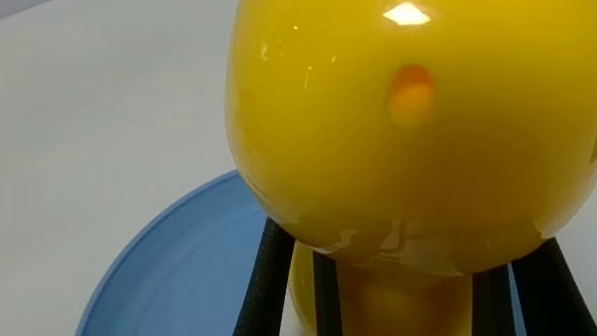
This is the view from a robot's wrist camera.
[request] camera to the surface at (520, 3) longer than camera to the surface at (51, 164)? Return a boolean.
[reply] False
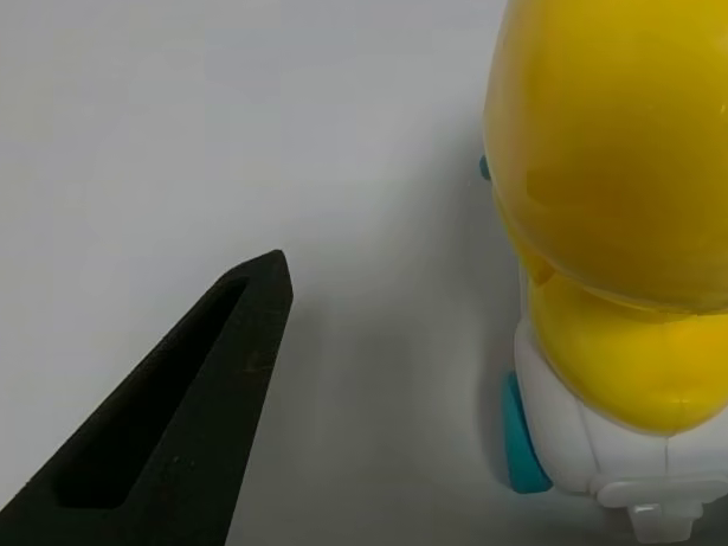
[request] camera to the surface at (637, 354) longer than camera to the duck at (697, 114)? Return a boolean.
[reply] True
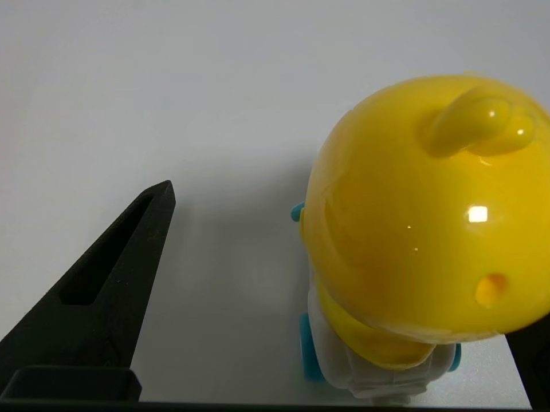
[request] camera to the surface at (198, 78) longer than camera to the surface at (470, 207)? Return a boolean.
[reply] True
